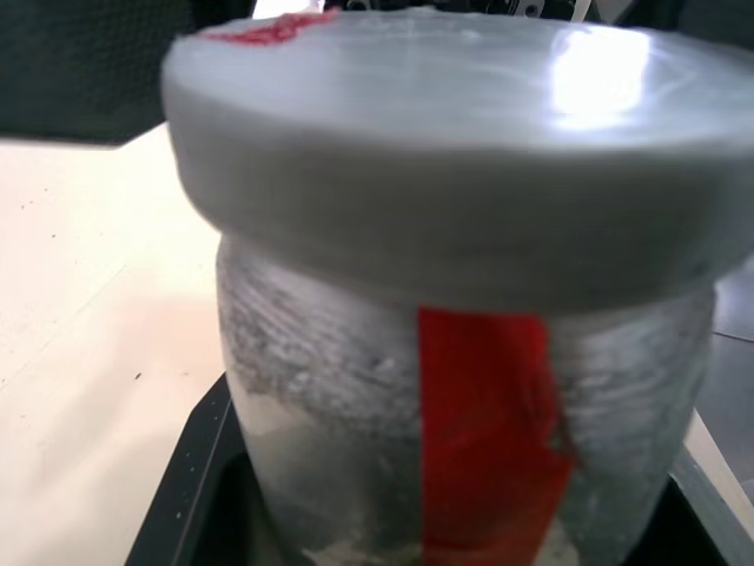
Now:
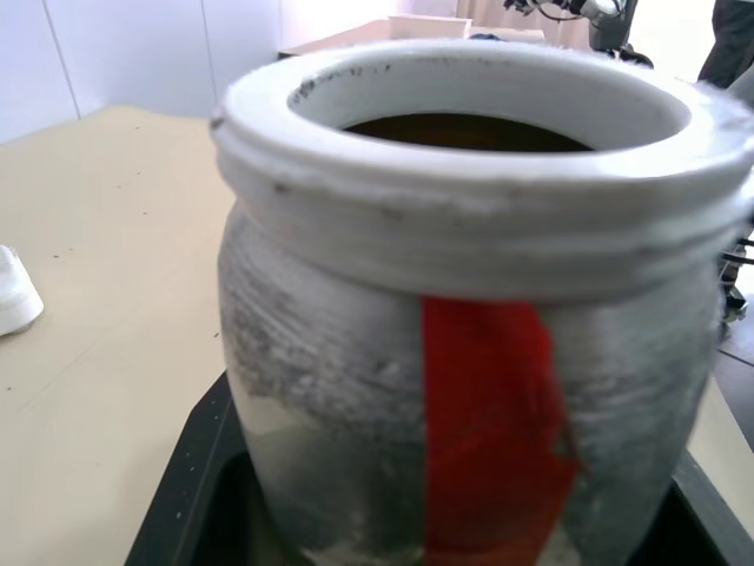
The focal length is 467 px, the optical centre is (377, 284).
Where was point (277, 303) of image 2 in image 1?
moved
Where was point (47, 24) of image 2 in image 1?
out of view
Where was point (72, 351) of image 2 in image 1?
out of view
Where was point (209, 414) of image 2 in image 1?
on the gripper
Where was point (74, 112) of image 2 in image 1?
out of view
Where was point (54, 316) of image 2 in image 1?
out of view
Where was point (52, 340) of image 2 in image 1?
out of view
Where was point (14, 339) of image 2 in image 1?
out of view
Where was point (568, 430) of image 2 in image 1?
on the gripper
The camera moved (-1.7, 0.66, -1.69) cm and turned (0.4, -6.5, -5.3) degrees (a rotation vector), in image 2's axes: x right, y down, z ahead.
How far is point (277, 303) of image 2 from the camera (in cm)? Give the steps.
Same point in image 1: it moved, so can't triangulate
Estimated depth ≈ 5.3 cm
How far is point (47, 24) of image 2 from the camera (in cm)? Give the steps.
Same point in image 1: out of view, so can't triangulate
Estimated depth ≈ 60.5 cm
